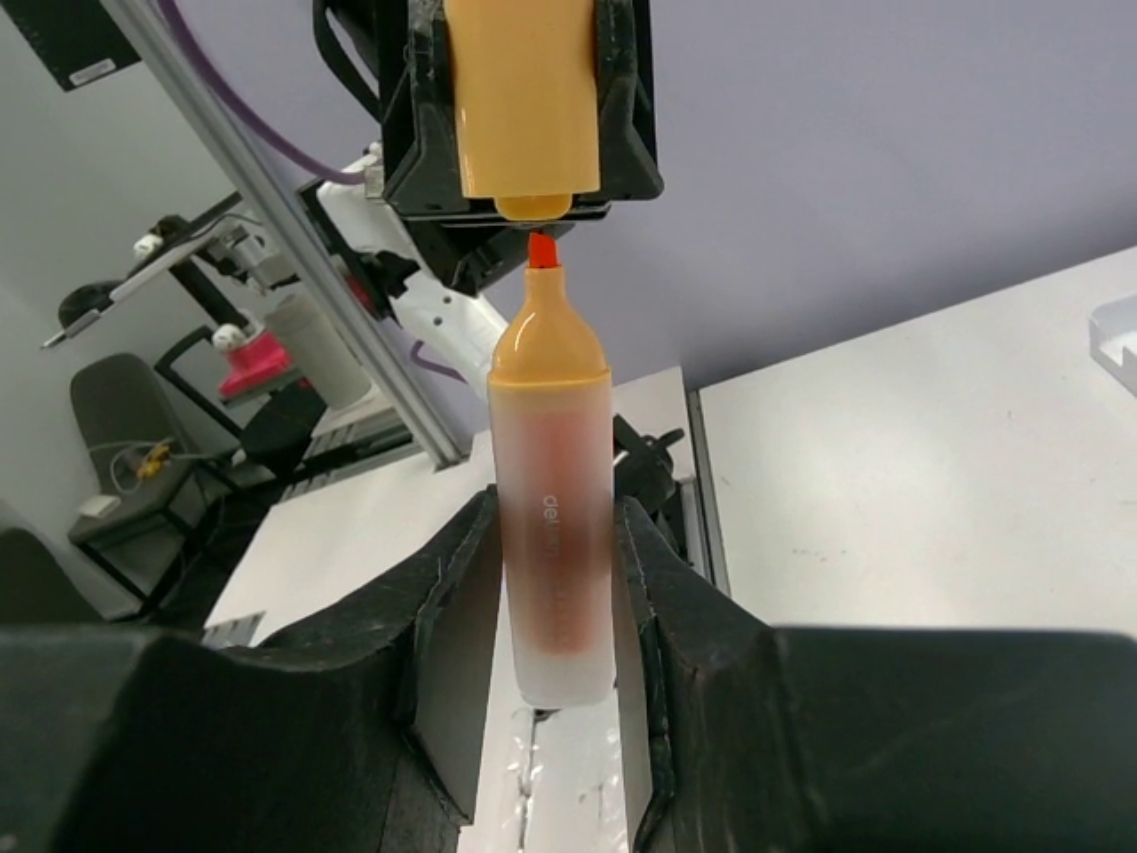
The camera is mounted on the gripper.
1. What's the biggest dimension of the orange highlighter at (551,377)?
about 10.0 cm
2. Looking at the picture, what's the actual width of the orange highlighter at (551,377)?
about 2.3 cm
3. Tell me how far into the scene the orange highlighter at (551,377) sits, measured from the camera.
about 12.6 cm
